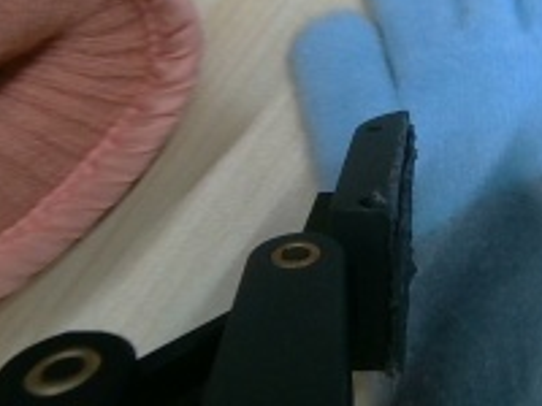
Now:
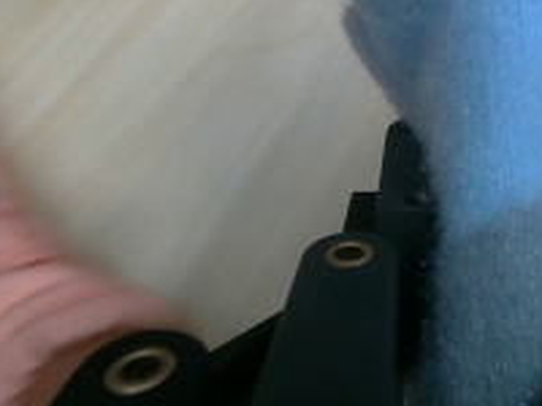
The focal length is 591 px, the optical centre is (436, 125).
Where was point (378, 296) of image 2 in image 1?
on the gripper
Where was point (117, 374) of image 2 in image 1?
on the gripper
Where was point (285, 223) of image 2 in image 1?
out of view
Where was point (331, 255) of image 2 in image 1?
on the gripper
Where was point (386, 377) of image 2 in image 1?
on the gripper
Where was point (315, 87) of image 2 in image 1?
out of view
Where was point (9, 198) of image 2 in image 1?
out of view
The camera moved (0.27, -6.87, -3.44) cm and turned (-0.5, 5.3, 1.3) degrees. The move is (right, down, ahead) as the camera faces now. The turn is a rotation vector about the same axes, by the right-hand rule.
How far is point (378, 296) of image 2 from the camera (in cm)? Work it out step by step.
In image 1: it moves with the camera, so can't triangulate
Estimated depth ≈ 6.5 cm
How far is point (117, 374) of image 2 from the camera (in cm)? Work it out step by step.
In image 1: it moves with the camera, so can't triangulate
Estimated depth ≈ 5.8 cm
